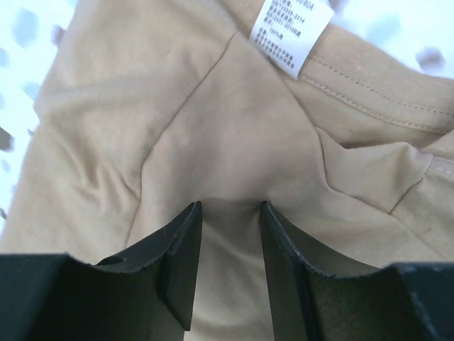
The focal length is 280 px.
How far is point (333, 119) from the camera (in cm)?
13.6
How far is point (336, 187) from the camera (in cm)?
13.7
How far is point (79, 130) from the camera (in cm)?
15.3
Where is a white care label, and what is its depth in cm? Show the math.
Position in the image: (294, 32)
Edge pixels: (259, 12), (314, 43)
Span in pixels = √((314 - 259)² + (43 - 12)²) = 63 px
True span ≈ 3.0 cm
Depth = focal length × true span / span in pixels = 280 × 3.0 / 63 = 13.3 cm
